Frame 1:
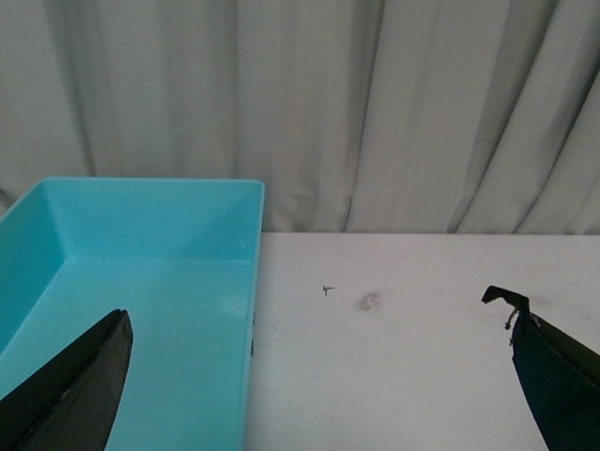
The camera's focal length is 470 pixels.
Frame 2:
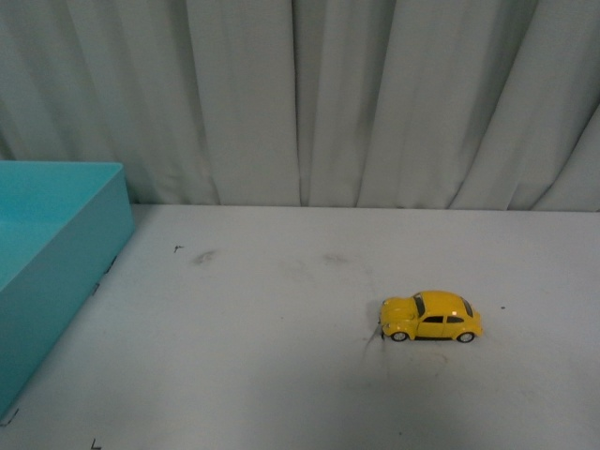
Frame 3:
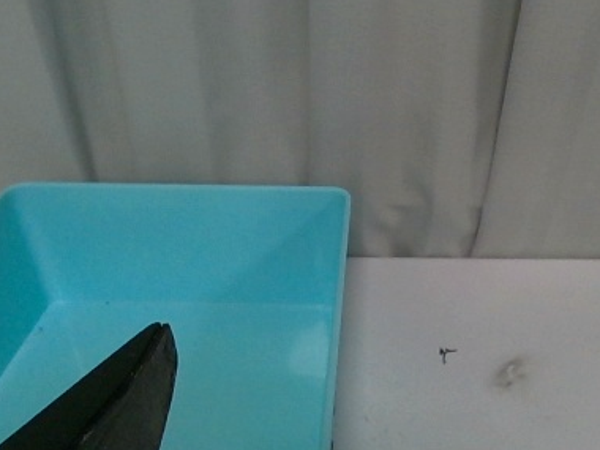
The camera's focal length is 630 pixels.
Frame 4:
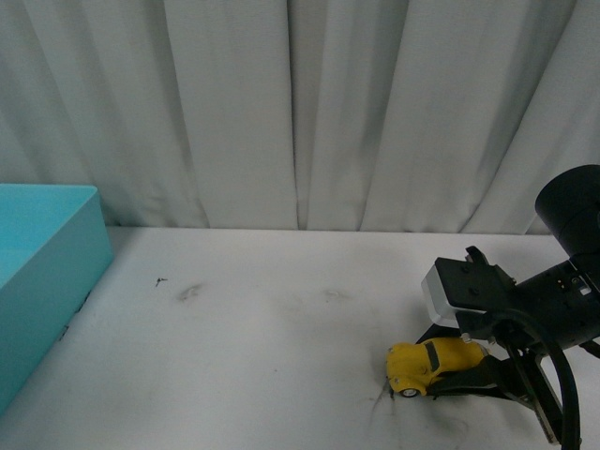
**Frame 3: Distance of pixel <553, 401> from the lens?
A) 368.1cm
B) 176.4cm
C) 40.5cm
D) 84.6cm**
C

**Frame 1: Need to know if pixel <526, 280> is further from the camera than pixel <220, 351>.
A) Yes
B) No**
A

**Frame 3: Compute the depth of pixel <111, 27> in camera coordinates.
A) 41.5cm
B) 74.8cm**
A

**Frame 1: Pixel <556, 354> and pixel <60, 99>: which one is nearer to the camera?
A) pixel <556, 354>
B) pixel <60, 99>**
A

